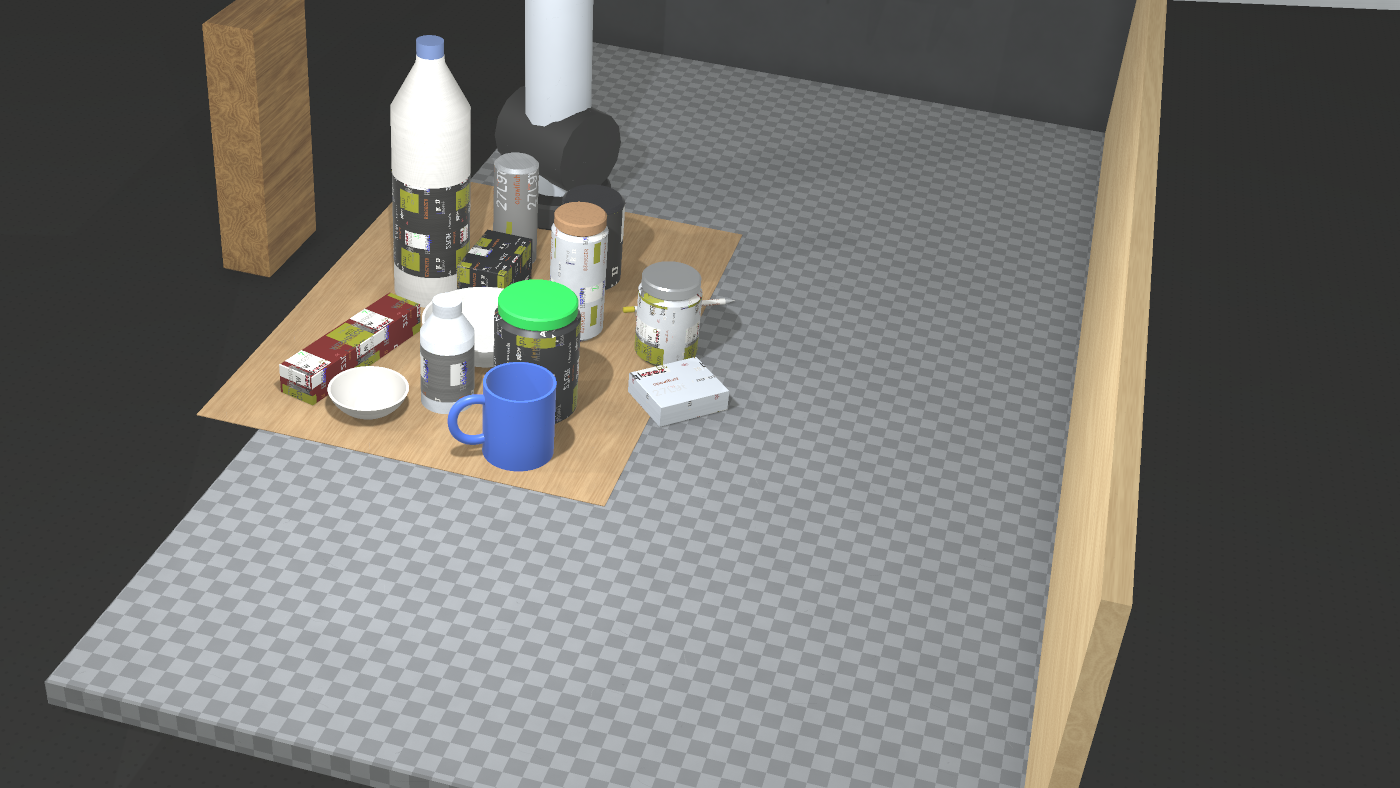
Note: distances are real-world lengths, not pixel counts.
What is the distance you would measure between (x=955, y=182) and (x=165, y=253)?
5.598ft

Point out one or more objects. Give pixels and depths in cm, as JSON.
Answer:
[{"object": "jar", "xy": [541, 334], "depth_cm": 170.7}]

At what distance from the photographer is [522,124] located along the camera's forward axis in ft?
6.884

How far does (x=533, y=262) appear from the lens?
2.053 m

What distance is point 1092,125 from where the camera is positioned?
2.523m

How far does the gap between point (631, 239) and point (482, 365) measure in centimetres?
37.0

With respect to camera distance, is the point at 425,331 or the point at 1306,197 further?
the point at 1306,197

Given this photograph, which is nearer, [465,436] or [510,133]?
[465,436]

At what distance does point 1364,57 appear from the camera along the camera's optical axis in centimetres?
472.9

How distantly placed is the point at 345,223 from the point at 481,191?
4.400 ft

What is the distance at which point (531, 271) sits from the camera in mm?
2014

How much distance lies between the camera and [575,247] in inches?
72.62

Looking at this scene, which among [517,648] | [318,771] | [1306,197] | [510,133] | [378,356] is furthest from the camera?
[1306,197]

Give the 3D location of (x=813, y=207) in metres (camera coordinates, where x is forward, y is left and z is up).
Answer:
(2.245, -0.151, 0.249)

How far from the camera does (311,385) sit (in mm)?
1759

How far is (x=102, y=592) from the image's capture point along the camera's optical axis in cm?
248.6

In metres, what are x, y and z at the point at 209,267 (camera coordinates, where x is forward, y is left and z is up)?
(3.278, 0.956, 0.246)

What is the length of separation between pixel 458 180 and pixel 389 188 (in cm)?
178.5
